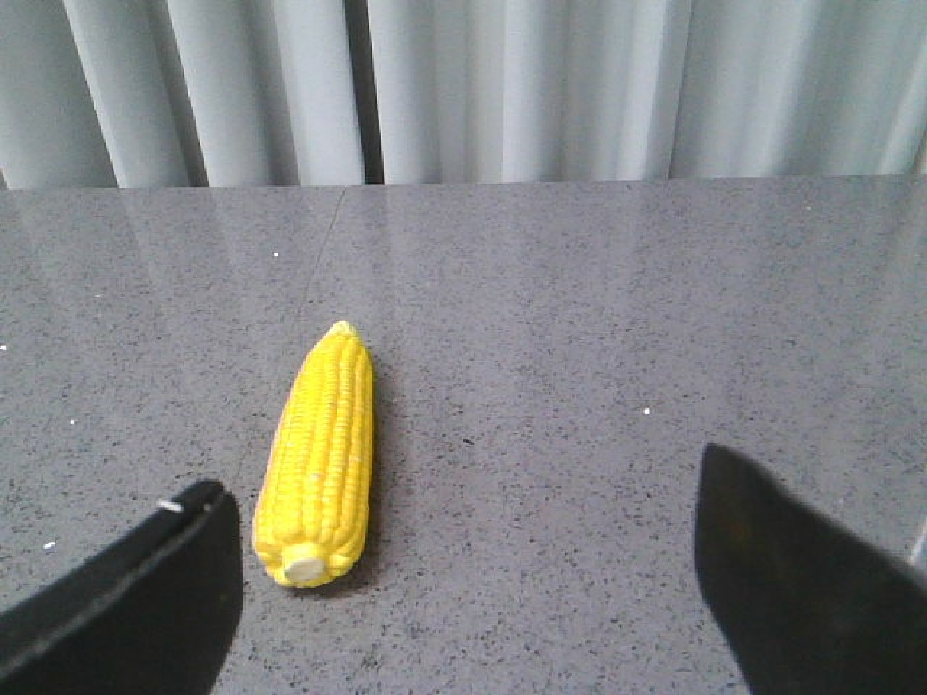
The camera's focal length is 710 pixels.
how far ahead of the gripper tips is the corn @ (313, 506) along its axis
15.8 cm

Could you work out how far sideways the hand needs to shift to line up with the corn @ (313, 506)?
Left 6.5 cm

